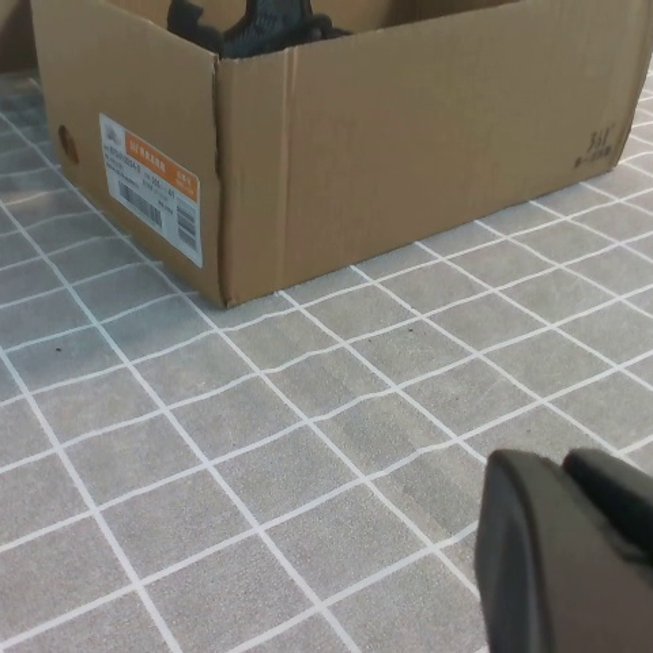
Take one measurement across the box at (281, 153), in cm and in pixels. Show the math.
Actual span ≈ 36.2 cm
Edge pixels: (61, 153), (619, 153)
Span in the image = 619 - 61 = 558 px
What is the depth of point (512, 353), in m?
0.39
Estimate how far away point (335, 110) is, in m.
0.39
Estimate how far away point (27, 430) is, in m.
0.35
